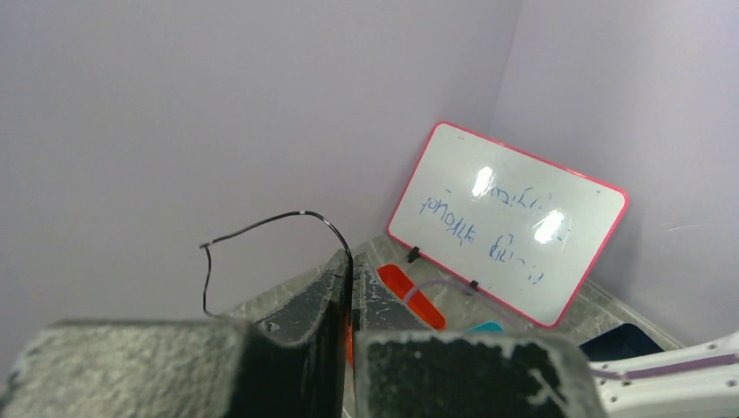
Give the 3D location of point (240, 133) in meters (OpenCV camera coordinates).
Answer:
(-0.203, -0.124, 0.598)

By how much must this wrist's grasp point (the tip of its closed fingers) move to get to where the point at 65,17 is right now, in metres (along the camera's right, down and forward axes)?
(-0.325, -0.229, 0.258)

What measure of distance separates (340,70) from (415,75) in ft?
0.59

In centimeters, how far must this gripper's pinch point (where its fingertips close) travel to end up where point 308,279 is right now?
71.7

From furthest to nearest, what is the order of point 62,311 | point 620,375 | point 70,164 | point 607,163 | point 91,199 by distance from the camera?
1. point 607,163
2. point 62,311
3. point 91,199
4. point 70,164
5. point 620,375

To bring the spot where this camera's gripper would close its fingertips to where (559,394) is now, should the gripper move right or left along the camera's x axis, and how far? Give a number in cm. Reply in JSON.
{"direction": "right", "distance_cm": 2.2}

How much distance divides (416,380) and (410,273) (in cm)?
84.6

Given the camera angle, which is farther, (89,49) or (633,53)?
(633,53)

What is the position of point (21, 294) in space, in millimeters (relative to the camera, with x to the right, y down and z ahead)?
(-494, 119, 530)

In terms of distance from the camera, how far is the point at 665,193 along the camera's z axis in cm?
70.9

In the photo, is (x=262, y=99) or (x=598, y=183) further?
(x=598, y=183)

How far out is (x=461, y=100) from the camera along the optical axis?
870 millimetres

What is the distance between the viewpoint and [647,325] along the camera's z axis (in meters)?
0.79

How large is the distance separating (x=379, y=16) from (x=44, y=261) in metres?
0.63

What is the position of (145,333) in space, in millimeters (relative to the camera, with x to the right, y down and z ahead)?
(-20, 11, 33)

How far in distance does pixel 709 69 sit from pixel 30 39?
0.93 m

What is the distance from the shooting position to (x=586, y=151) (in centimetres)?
80.5

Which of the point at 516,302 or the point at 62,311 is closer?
the point at 62,311

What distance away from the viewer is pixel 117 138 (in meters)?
0.50

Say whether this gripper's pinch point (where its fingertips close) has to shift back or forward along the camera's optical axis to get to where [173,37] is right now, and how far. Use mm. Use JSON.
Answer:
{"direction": "forward", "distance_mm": 326}

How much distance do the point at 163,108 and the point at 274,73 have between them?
0.548ft

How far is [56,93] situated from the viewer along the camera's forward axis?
0.43 m

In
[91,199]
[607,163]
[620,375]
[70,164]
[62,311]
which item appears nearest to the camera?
[620,375]

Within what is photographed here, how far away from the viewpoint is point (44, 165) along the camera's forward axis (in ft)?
1.53

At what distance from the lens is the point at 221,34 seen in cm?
50.7

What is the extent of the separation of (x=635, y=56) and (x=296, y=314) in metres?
0.83

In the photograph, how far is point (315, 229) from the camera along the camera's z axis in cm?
81.2
